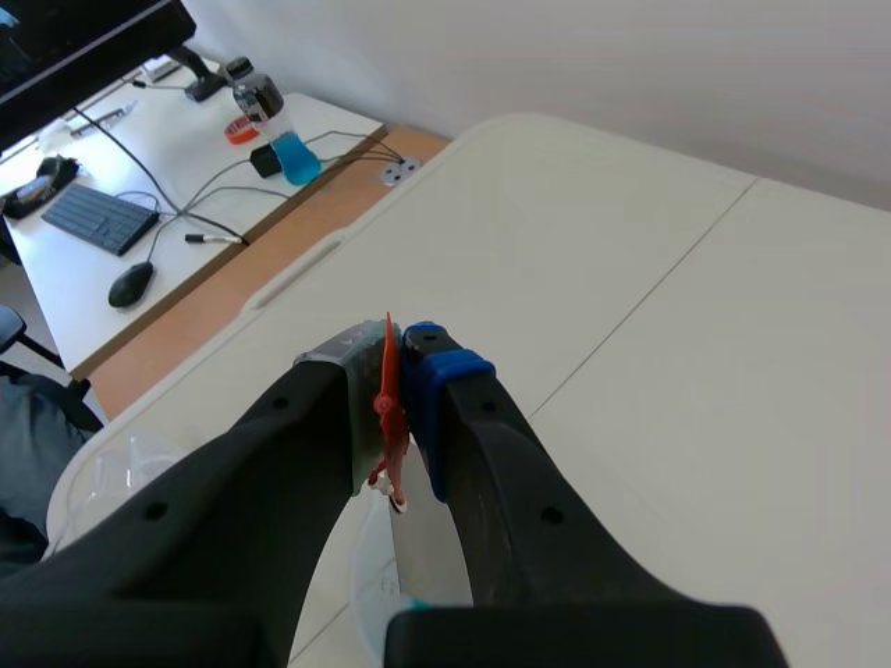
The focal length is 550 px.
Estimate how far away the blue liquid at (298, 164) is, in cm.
92.7
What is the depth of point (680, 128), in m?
0.602
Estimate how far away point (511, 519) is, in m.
0.066
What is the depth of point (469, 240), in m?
0.454
